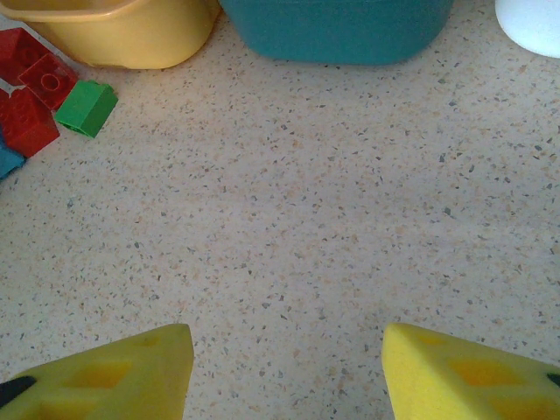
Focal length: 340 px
Need the farther of the spot at (x=309, y=368) and the spot at (x=115, y=113) from the camera. Reply in plain English. -> Comparing the spot at (x=115, y=113) and the spot at (x=309, y=368), the more distant object is the spot at (x=115, y=113).
Given the spot at (x=29, y=251) and the spot at (x=146, y=405), return the one farther from the camera. Reply in plain English. -> As for the spot at (x=29, y=251) and the spot at (x=146, y=405), the farther away is the spot at (x=29, y=251).
how far the spot at (x=35, y=18) from the spot at (x=146, y=405)
Reply in plain English. -> As the crow flies, the spot at (x=35, y=18) to the spot at (x=146, y=405) is 26.7cm.
How much distance lies between the spot at (x=29, y=251) and the spot at (x=247, y=28), point to point? Reply in plain English. -> The distance of the spot at (x=29, y=251) from the spot at (x=247, y=28) is about 21.9cm.
